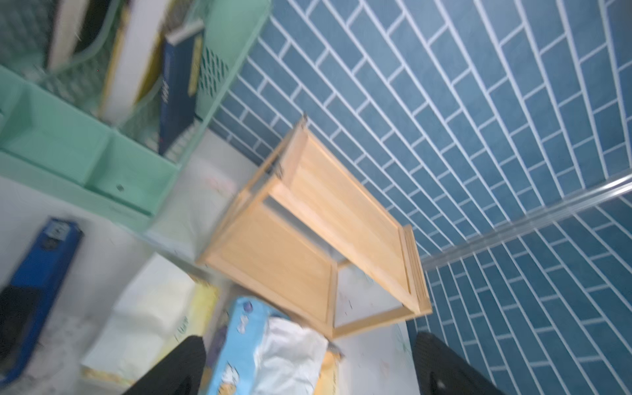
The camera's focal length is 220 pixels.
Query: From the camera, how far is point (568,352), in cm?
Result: 49.5
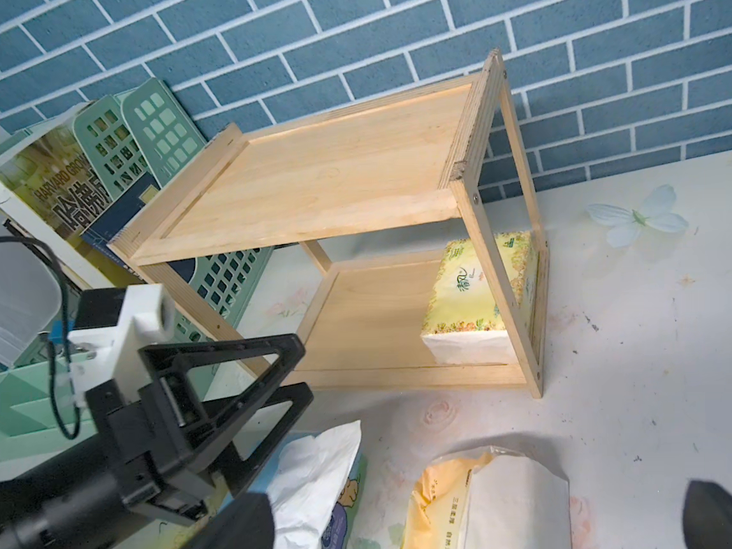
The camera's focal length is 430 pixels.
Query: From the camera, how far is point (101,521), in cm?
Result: 27.0
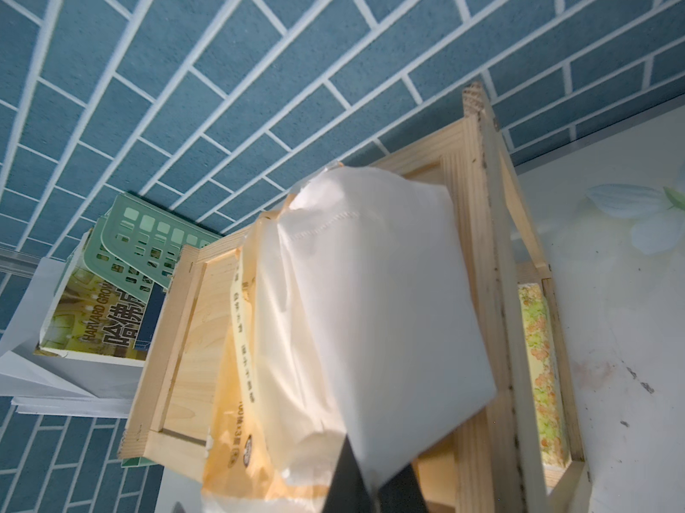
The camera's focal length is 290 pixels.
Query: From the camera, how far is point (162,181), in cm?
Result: 42.1
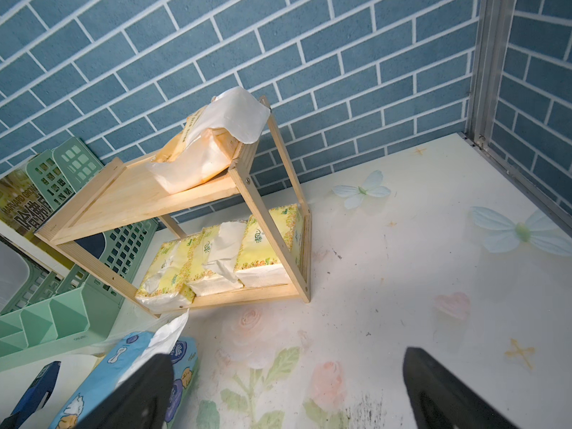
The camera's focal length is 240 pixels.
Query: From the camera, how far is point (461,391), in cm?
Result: 7.0
